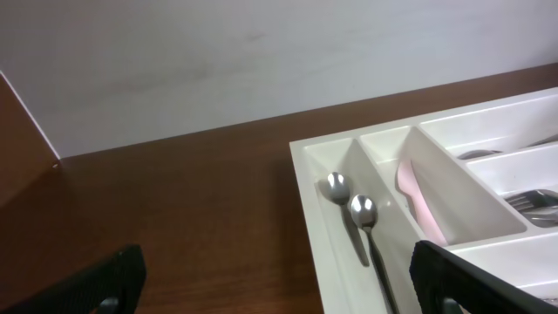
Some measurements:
distance, fingertips to the spoon seen at (x=363, y=206): 23.6 centimeters.
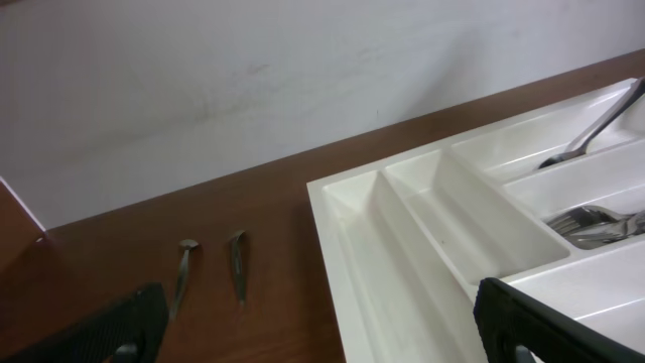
distance, fingertips to the fork seen at (x=588, y=216): 31.5 centimeters.
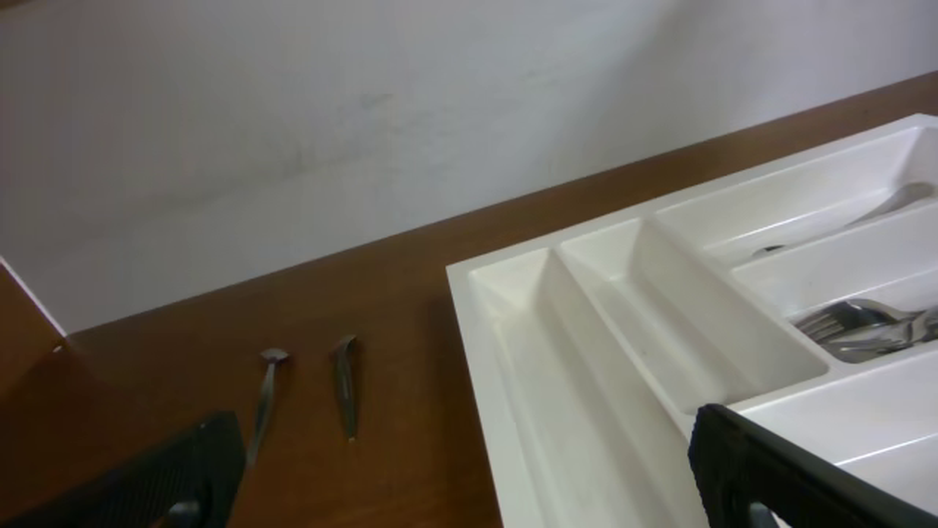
distance, fingertips to the fork seen at (x=852, y=314): 31.4 centimeters.
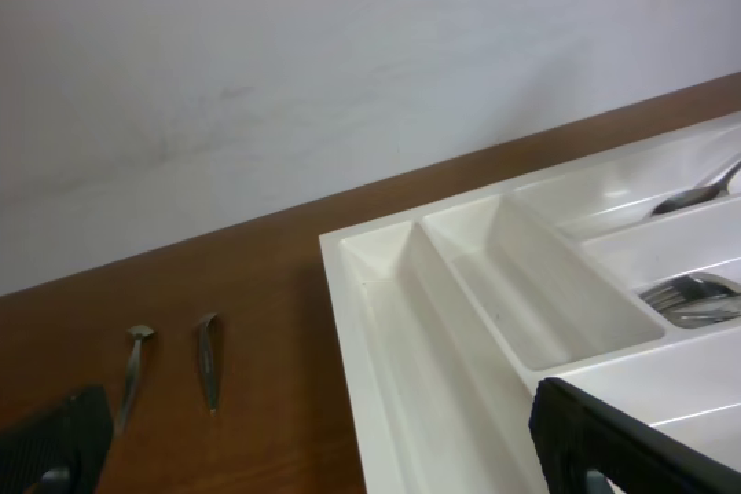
distance, fingertips to the fork seen at (x=694, y=286): 32.3 centimeters.
